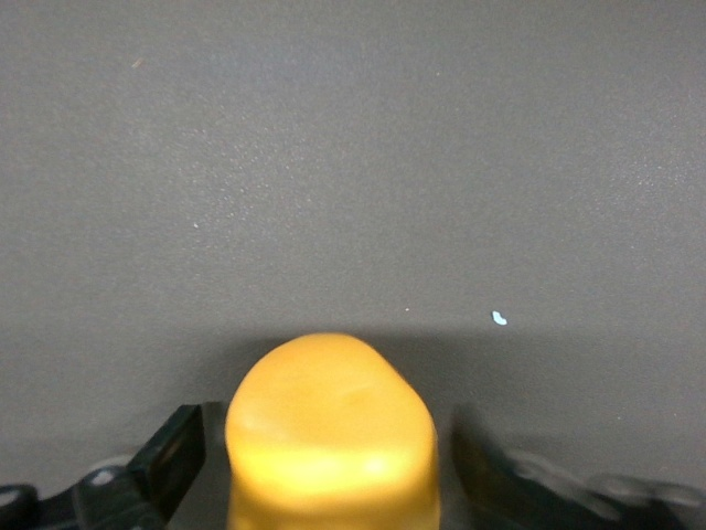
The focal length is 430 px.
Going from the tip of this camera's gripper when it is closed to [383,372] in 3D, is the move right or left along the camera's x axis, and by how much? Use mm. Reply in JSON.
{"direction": "right", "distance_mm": 18}

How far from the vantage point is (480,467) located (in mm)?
118

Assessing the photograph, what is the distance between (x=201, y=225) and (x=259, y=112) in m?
0.05

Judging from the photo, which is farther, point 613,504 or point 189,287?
point 189,287

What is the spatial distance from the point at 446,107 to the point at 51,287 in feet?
0.52

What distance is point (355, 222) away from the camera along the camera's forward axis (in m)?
0.16

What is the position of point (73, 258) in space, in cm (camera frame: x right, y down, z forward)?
(-10.0, -0.4, 15.0)

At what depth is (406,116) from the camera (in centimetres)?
16.1

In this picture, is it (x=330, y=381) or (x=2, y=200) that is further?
(x=2, y=200)

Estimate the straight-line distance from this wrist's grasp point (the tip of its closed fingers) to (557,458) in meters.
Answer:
0.09

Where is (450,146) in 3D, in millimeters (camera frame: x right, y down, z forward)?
(36, -47, 162)

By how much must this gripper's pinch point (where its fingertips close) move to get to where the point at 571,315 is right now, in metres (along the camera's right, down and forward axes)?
(0.094, -0.045, 0.002)

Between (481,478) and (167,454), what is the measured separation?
8.9cm

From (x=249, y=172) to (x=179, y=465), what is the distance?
10.0 centimetres

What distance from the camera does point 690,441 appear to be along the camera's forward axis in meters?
0.17

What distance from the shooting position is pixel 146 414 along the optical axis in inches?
5.99

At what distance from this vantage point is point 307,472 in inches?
4.09

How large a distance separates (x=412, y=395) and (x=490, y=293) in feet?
0.19

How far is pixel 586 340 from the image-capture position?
16.6cm

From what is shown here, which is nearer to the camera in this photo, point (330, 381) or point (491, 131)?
point (330, 381)

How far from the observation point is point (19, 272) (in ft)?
0.49

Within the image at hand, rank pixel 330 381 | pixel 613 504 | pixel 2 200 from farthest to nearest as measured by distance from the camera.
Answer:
pixel 2 200
pixel 330 381
pixel 613 504

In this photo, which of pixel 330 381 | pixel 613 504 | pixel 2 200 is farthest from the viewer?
pixel 2 200

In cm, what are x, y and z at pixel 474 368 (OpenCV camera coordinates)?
(4.5, 3.7, 16.2)

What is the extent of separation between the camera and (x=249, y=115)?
156 mm

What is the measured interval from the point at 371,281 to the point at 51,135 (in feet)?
0.41
